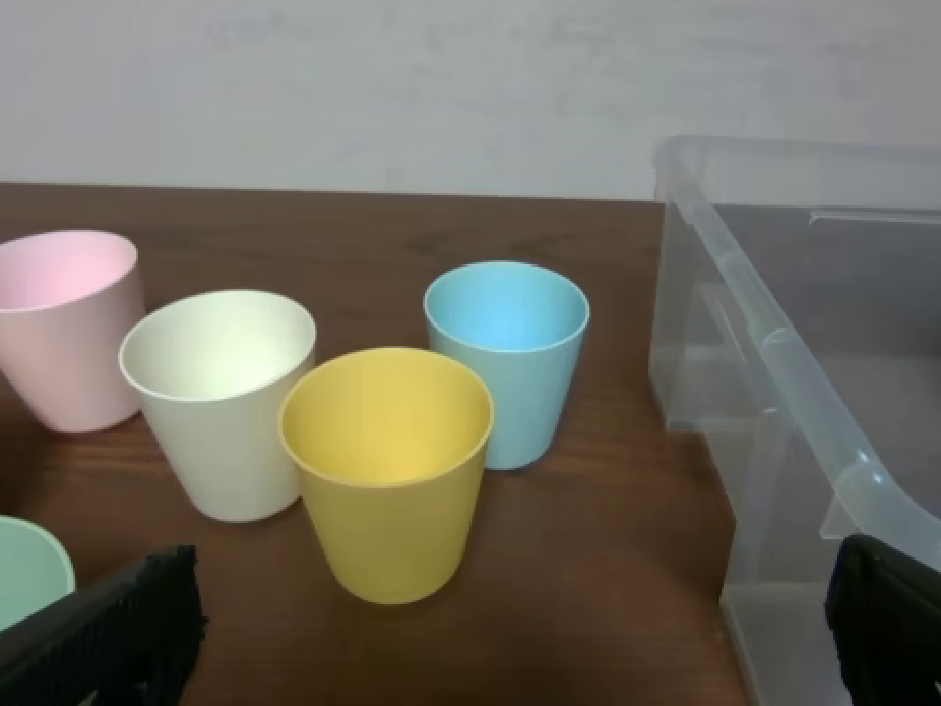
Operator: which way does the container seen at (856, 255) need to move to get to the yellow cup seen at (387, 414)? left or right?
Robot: Left.
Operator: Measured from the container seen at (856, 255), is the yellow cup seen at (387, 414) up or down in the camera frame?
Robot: Down.
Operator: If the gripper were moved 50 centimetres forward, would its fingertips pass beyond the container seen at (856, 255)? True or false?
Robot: True.
